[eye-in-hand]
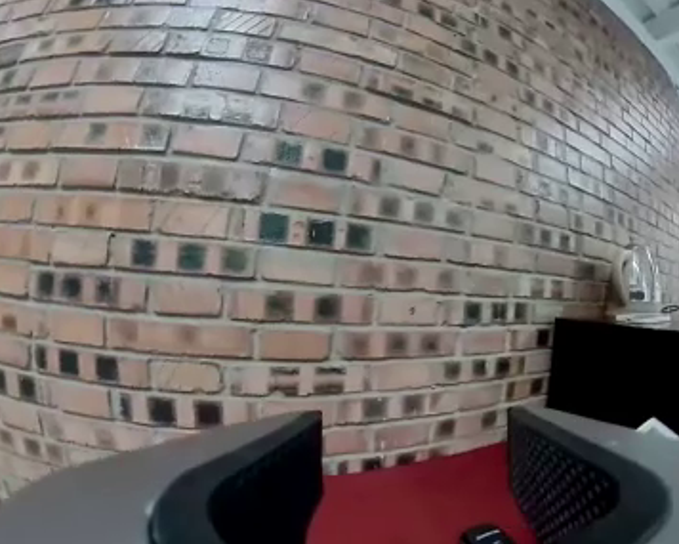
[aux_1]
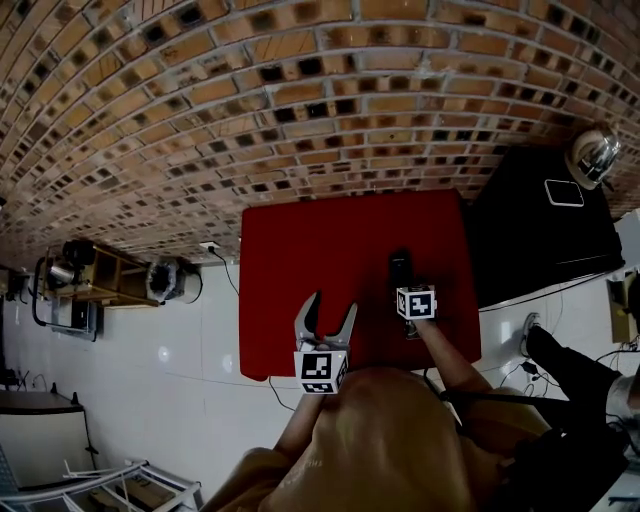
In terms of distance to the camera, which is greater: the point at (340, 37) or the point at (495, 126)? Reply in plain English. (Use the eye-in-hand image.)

Of the two, the point at (340, 37) and the point at (495, 126), the farther is the point at (495, 126).

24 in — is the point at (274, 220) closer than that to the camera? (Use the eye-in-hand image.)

yes

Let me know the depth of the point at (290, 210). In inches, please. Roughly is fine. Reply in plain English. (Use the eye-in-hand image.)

The point at (290, 210) has a depth from the camera of 17 in.

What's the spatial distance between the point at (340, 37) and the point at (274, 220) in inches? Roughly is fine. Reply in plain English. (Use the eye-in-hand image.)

The real-world distance between the point at (340, 37) and the point at (274, 220) is approximately 14 in.

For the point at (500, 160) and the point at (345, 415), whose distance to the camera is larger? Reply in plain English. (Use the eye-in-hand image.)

Looking at the point at (500, 160) and the point at (345, 415), the one further back is the point at (500, 160).

